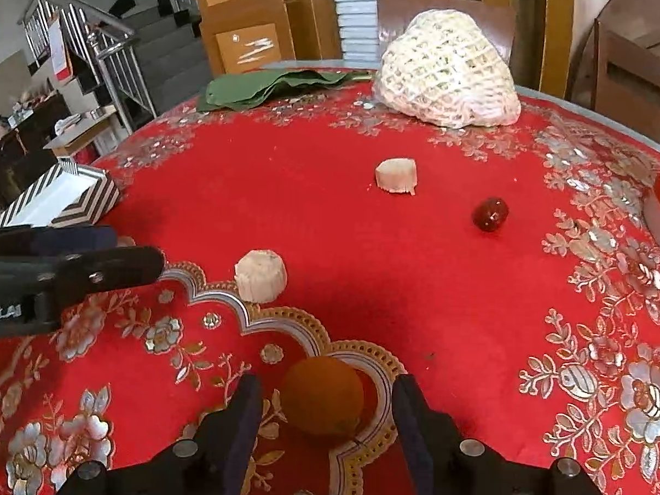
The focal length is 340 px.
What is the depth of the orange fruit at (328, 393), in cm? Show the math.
Physical size: about 3.3 cm
Opposite edges: (306, 435), (345, 363)
Apparent size = sqrt((345 - 306)^2 + (435 - 363)^2) = 82 px
Depth = focal length * physical size / apparent size = 340 * 3.3 / 82 = 13.7 cm
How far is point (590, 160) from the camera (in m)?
0.249
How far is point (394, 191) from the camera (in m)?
0.232
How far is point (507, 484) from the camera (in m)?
0.061
